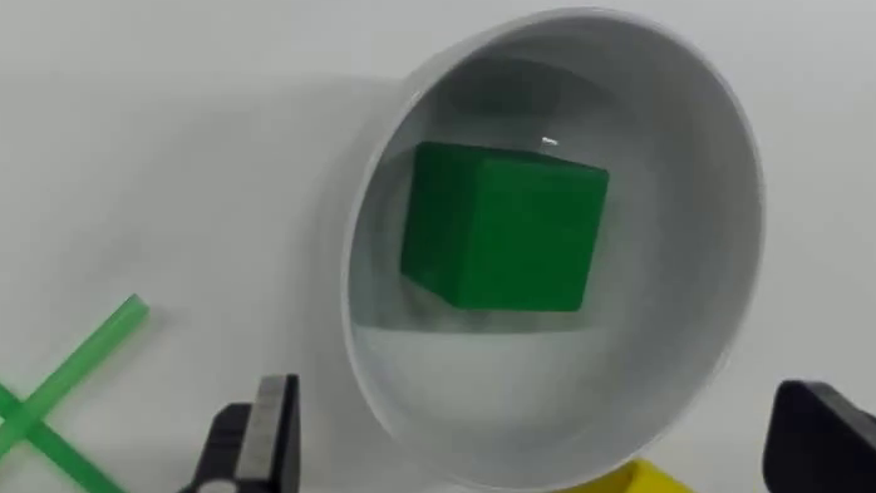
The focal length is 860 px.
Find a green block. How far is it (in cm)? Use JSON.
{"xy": [534, 235], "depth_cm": 28.8}
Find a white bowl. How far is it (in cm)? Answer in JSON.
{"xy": [527, 412], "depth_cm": 34.9}
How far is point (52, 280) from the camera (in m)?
0.292
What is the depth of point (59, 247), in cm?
29.1
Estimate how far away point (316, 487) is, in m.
0.351
